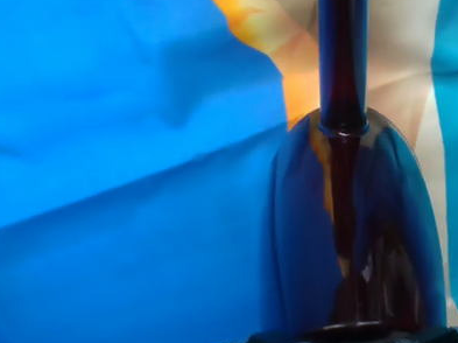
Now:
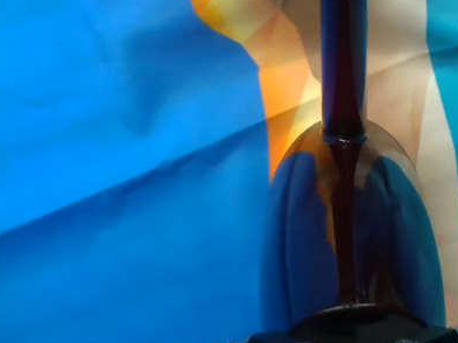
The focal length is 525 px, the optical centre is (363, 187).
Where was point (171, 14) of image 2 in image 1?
[206, 27]
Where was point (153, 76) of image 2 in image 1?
[188, 80]
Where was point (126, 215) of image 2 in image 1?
[162, 196]
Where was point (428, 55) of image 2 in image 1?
[430, 73]
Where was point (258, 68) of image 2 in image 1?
[282, 76]
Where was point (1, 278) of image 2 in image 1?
[51, 245]
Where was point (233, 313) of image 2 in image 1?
[252, 275]
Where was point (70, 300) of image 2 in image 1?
[113, 263]
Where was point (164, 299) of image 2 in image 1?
[195, 263]
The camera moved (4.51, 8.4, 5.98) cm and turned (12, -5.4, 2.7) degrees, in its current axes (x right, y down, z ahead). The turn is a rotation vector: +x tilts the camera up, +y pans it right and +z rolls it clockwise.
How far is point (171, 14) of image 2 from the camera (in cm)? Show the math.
Same point in image 1: (206, 27)
Lens distortion: small
Corrected for the turn = (206, 27) rotated by (-12, 5.4, -2.7) degrees = (259, 150)
Shift in y = 150 - 14 = 136 px
Pixels from centre = 150 - 187 = -37 px
Depth = (focal length · move down - pixels from centre · move ahead) / shift = (525 · 8.4 - (-37) · 5.98) / 136 = (4410 - (-221.26)) / 136 = 4631.26 / 136 = 34.1 cm
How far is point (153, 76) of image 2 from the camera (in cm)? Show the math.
Same point in image 1: (188, 80)
Lens distortion: small
Corrected for the turn = (188, 80) rotated by (-12, 5.4, -2.7) degrees = (242, 200)
Shift in y = 200 - 76 = 124 px
Pixels from centre = 200 - 187 = 13 px
Depth = (focal length · move down - pixels from centre · move ahead) / shift = (525 · 8.4 - 13 · 5.98) / 124 = (4410 - 77.74) / 124 = 4332.26 / 124 = 34.9 cm
